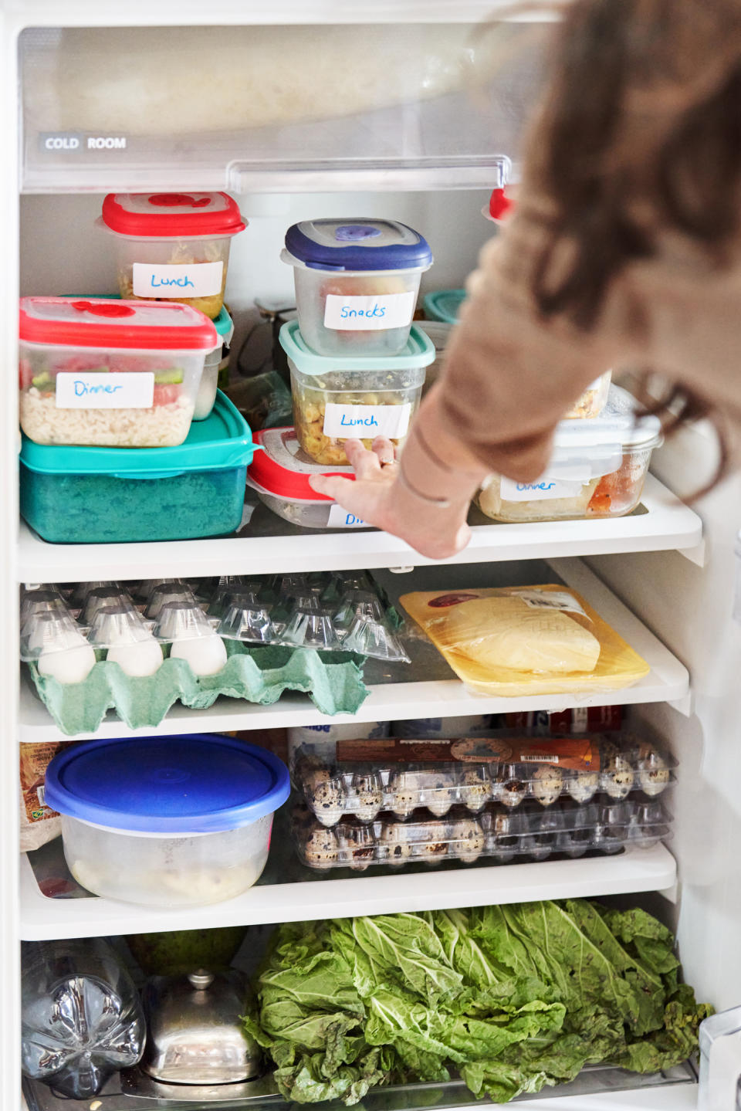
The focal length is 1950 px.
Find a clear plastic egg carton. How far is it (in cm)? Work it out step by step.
Location: (478, 777)
Endpoints: (298, 787), (671, 763)
Apparent span = sqrt((671 - 298)^2 + (787 - 763)^2) = 374 px
Real span ≈ 30.1 cm
Depth = focal length * real span / apparent span = 1950 * 30.1 / 374 = 156.9 cm
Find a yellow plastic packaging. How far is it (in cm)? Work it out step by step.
Location: (526, 641)
Endpoints: (404, 608), (649, 668)
Apparent span = sqrt((649 - 404)^2 + (668 - 608)^2) = 252 px
Real span ≈ 19.7 cm
Depth = focal length * real span / apparent span = 1950 * 19.7 / 252 = 152.4 cm
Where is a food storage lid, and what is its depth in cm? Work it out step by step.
Location: (168, 782)
Endpoints: (45, 782), (288, 784)
Apparent span = sqrt((288 - 45)^2 + (784 - 782)^2) = 243 px
Real span ≈ 18.9 cm
Depth = focal length * real span / apparent span = 1950 * 18.9 / 243 = 151.7 cm
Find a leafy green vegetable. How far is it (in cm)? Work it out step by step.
Location: (471, 1000)
Endpoints: (245, 1020), (691, 990)
Apparent span = sqrt((691 - 245)^2 + (1020 - 990)^2) = 447 px
Real span ≈ 35.3 cm
Depth = focal length * real span / apparent span = 1950 * 35.3 / 447 = 154.0 cm
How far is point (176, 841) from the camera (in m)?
1.490
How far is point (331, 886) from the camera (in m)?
1.546
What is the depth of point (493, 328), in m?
0.954
